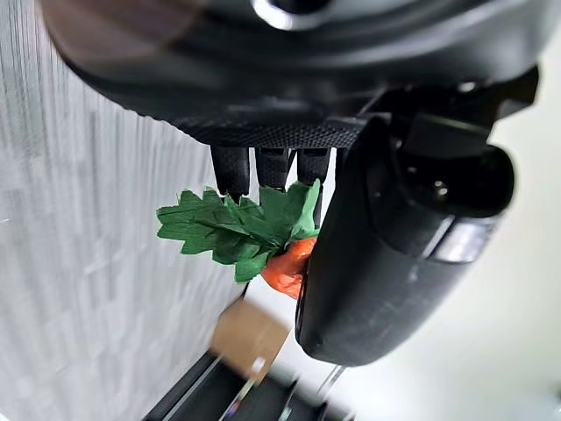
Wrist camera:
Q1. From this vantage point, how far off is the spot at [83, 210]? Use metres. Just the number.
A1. 0.819

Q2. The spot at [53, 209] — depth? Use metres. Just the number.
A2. 0.736

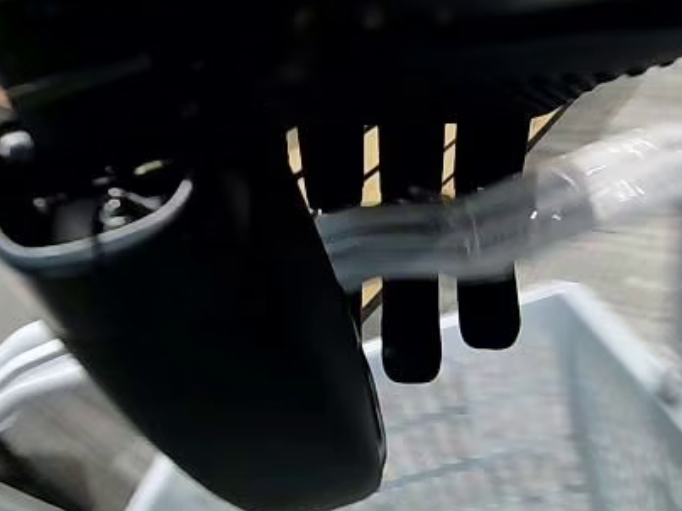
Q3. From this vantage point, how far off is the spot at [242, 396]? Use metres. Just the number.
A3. 0.066

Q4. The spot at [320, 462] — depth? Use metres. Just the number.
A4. 0.075

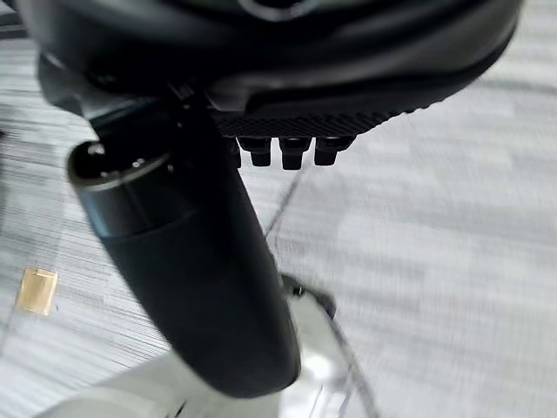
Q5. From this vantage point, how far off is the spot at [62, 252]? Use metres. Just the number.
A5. 0.802

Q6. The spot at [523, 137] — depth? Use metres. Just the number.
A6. 0.585

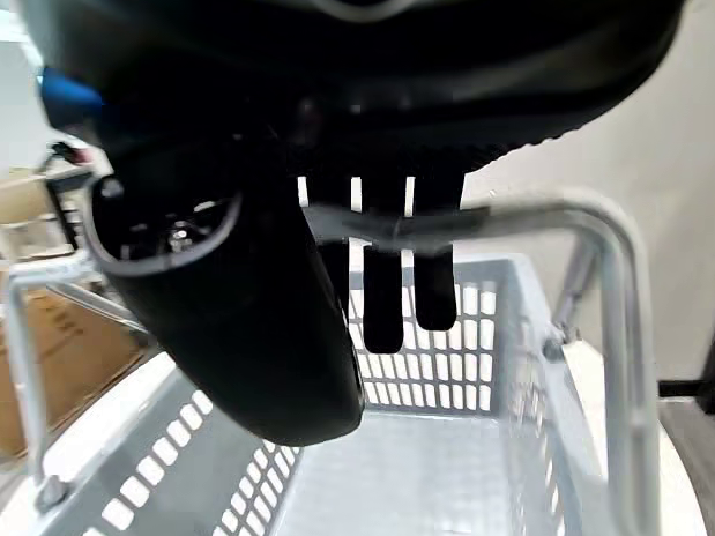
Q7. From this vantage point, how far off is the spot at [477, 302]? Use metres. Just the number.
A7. 0.338

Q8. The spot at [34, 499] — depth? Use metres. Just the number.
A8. 0.196

